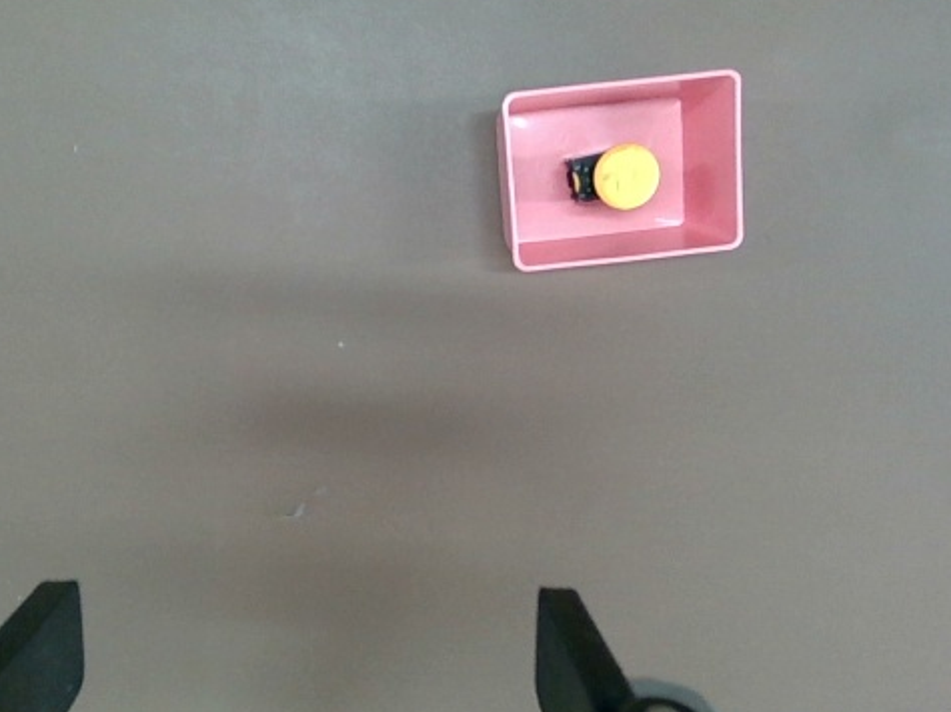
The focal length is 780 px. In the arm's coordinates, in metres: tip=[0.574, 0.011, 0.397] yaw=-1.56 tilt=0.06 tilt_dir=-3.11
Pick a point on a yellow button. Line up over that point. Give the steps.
Yellow button: pixel (627, 173)
Spot straight below the gripper: (346, 311)
Gap right in the picture ≈ 0.172 m
Gap up in the picture ≈ 0.095 m
Picture right, in the arm's axes = (cos(yaw), sin(yaw)) = (cos(-1.56), sin(-1.56)) = (0.011, -1.000)
Picture up, in the arm's axes = (-sin(yaw), cos(yaw)) = (1.000, 0.011)
Move = gap right * picture right + gap up * picture up = 0.172 * (0.011, -1.000) + 0.095 * (1.000, 0.011) = (0.097, -0.171) m
Target = tip + move = (0.574, 0.011) + (0.097, -0.171) = (0.671, -0.160) m
Distance to move = sqrt(0.097^2 + (-0.171)^2) = 0.197 m
Lined up to begin with (within 0.02 m)? 0.197 >= 0.02, so no
